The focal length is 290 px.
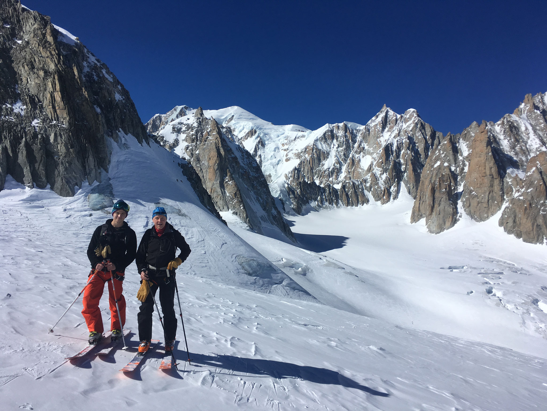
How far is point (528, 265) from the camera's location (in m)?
46.3

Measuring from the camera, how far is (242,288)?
1308 centimetres

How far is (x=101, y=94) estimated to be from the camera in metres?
26.5

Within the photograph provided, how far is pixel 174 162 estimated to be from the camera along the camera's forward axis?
31.3 metres

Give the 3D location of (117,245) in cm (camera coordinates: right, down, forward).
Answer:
(-237, 60, 444)

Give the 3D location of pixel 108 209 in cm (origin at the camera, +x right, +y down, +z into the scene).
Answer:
(-1016, 22, 1791)

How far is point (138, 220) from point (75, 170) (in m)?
5.59

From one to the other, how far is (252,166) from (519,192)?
192ft

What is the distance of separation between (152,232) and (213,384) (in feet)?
7.32

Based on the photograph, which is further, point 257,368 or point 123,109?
point 123,109

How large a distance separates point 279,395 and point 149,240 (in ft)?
9.07

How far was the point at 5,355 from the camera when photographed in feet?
11.1

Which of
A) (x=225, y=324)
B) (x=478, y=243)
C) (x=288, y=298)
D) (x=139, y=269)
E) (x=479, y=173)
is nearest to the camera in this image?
(x=139, y=269)

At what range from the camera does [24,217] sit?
14.7m

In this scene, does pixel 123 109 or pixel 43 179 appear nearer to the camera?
pixel 43 179

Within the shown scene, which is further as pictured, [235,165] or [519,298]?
[235,165]

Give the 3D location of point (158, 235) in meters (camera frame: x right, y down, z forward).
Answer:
(-1.71, 0.45, 4.33)

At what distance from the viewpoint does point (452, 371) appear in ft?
21.1

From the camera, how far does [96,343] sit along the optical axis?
4051mm

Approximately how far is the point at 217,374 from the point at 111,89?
3179 cm

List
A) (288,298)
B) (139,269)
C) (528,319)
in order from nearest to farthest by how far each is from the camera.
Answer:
(139,269) < (288,298) < (528,319)

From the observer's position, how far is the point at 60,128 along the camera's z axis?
1919 cm

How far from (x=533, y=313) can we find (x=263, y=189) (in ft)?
168
